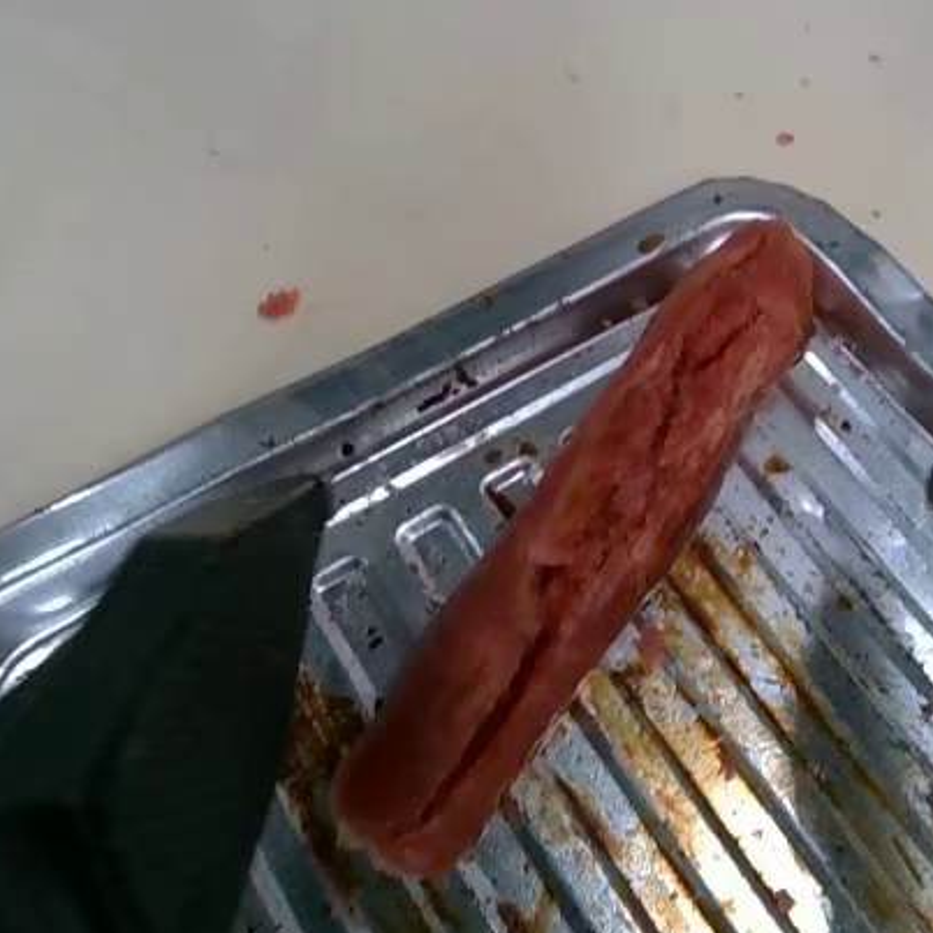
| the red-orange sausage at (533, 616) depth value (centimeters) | 10 |
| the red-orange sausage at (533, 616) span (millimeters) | 90 |
